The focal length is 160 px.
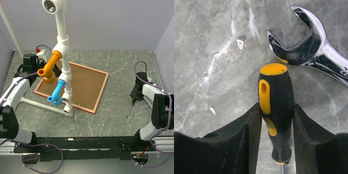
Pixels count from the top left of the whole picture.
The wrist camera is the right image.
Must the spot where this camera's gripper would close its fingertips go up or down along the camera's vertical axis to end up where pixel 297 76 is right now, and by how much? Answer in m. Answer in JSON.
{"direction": "up", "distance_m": 0.027}

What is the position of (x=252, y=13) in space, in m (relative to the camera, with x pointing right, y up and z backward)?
(-0.007, 0.057, -0.123)

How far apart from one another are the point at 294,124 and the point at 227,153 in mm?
69

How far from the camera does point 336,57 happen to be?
0.120 metres

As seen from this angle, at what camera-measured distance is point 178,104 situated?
0.167 metres

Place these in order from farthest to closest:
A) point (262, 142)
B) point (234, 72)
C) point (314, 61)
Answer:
point (262, 142) > point (234, 72) > point (314, 61)

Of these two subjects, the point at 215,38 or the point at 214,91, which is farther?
the point at 214,91

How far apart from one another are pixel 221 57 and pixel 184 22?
3.8cm

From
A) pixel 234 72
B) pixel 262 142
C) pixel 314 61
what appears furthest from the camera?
pixel 262 142

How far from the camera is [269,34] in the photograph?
125mm

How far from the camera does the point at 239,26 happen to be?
128 millimetres

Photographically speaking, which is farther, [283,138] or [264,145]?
[264,145]

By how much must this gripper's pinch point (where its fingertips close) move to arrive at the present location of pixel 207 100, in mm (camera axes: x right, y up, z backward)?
(-67, 4, -13)

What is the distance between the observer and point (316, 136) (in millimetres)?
69

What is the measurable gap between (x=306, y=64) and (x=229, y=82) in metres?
0.071

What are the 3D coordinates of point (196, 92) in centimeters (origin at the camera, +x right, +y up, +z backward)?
(-6.0, -0.5, -15.9)

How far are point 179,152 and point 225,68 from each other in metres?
0.109

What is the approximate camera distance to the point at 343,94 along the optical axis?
0.138 m

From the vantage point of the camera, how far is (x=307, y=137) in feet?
0.216

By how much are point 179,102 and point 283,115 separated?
0.347 feet

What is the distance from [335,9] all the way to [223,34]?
0.090 m

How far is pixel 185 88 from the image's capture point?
158 mm

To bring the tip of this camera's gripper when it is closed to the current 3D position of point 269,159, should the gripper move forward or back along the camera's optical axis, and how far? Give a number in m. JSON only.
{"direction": "forward", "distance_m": 0.034}

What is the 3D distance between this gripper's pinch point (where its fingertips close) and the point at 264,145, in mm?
55

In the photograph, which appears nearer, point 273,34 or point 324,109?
point 273,34

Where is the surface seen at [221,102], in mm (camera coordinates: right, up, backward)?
(-37, -15, -159)

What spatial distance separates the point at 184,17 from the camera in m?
0.132
